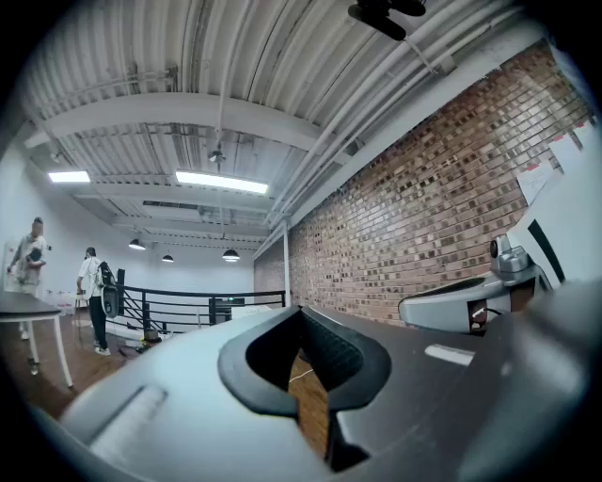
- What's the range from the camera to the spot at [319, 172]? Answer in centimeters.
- 194.1cm
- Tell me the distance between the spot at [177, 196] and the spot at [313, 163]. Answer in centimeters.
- 270.1cm
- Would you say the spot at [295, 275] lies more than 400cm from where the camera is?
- no
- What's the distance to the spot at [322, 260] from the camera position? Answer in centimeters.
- 214.5cm
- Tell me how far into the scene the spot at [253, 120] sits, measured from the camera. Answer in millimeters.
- 1142mm
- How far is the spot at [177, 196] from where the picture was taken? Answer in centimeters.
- 224.8cm
